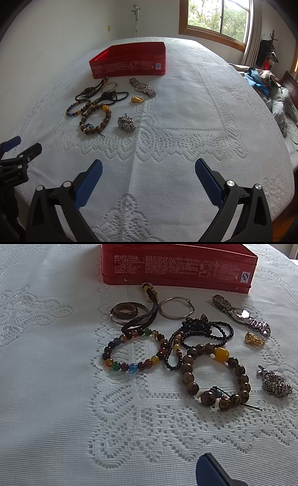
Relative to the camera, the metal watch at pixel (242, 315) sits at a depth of 0.312 meters.
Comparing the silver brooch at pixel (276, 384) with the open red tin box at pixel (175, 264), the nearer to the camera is the silver brooch.
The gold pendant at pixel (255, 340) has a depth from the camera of 0.277 meters.
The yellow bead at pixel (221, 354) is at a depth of 0.241 meters.
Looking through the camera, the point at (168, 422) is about 0.187 meters away.
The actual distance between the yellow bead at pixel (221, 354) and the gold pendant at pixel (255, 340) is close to 0.070 meters.
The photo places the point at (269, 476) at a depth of 0.161 meters.
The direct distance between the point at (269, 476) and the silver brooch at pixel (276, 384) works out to 0.095 meters.
